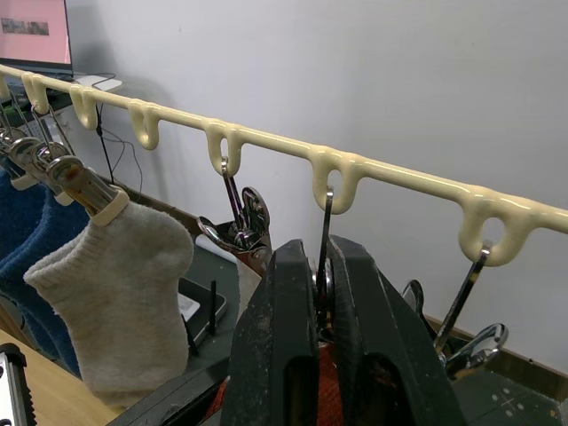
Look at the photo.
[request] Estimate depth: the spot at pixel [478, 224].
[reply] approximately 12.6 centimeters
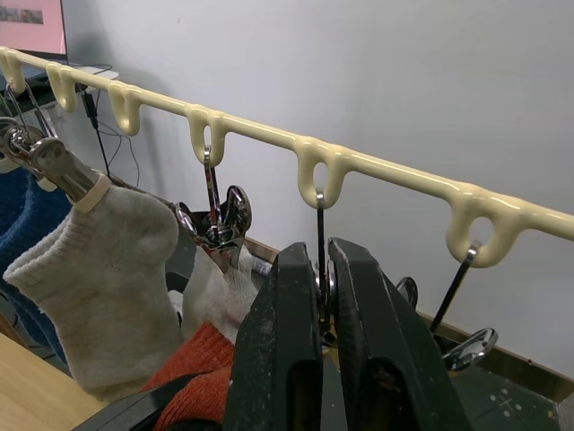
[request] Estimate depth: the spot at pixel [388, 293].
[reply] approximately 7.5 centimeters
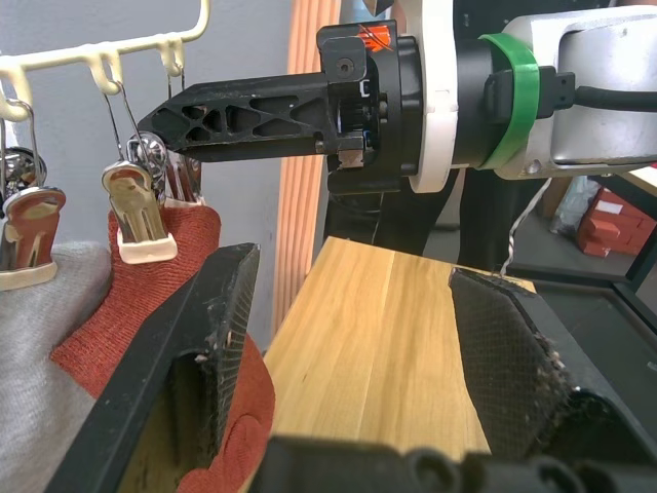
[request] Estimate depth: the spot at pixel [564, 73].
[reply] approximately 12.8 centimeters
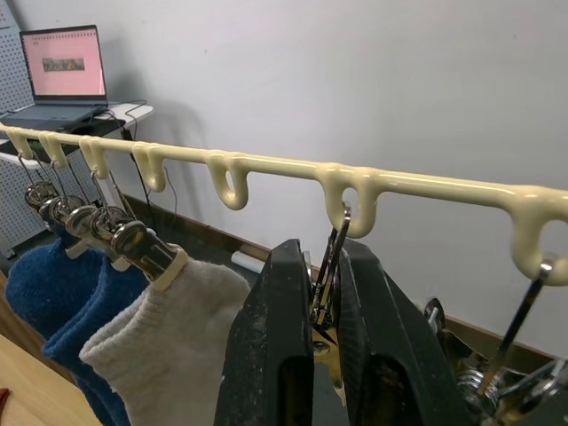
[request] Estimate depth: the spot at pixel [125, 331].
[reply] approximately 12.7 centimeters
